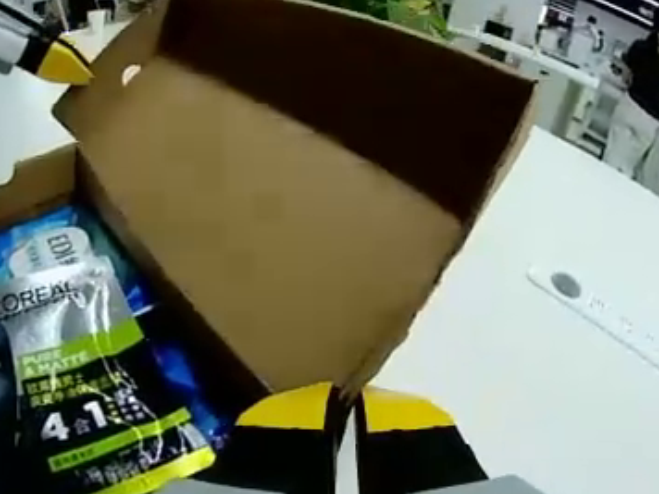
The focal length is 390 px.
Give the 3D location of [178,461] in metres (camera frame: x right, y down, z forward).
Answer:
(-0.063, 0.091, 0.137)

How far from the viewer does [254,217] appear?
194 mm

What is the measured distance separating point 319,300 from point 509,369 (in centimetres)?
20.3

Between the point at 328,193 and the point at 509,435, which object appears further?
the point at 509,435

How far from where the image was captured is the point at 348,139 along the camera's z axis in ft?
0.640

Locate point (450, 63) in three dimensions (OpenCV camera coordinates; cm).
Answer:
(5.2, -7.8, 14.8)

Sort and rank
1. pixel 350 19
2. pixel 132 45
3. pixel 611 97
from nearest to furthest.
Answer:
pixel 350 19
pixel 132 45
pixel 611 97

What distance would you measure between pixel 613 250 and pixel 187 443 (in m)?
0.554

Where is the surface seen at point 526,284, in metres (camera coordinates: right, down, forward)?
(0.202, 0.041, 0.366)

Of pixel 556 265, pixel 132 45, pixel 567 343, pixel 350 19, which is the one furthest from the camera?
pixel 556 265

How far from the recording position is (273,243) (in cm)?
18.4

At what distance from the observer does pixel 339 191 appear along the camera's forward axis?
7.35 inches

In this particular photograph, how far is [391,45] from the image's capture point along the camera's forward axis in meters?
0.164

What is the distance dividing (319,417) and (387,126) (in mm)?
139

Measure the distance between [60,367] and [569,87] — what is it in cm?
320.5

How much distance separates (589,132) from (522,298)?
2.798 meters

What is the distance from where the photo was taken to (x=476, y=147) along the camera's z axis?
0.156 meters

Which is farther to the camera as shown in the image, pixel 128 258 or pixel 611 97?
pixel 611 97

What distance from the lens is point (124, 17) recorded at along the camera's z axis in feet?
13.602

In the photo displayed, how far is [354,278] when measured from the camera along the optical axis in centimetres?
16.5

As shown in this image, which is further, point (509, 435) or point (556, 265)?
point (556, 265)

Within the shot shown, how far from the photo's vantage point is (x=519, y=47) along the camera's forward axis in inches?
114.20

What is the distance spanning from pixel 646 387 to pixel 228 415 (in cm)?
37.0
